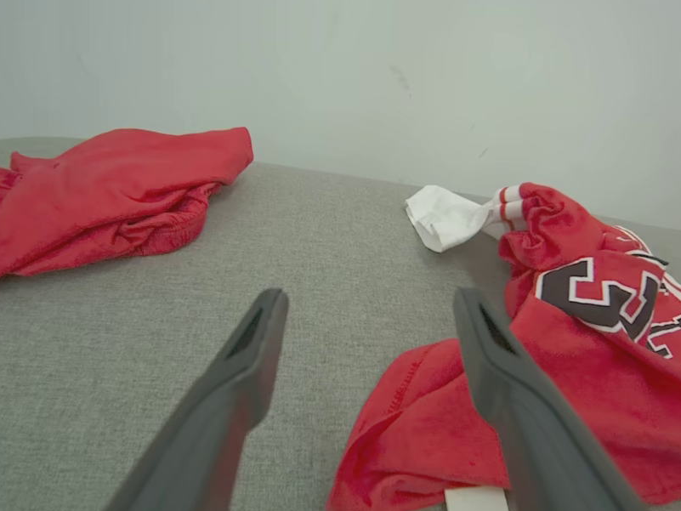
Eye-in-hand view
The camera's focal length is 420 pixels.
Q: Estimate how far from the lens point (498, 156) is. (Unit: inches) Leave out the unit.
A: 25.2
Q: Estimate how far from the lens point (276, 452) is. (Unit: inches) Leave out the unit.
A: 7.0
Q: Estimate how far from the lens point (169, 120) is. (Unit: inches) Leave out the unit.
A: 22.7
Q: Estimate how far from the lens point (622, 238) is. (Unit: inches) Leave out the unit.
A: 9.4
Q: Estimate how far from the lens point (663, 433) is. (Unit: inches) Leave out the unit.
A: 7.4
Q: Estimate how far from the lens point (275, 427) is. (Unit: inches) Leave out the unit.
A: 7.3
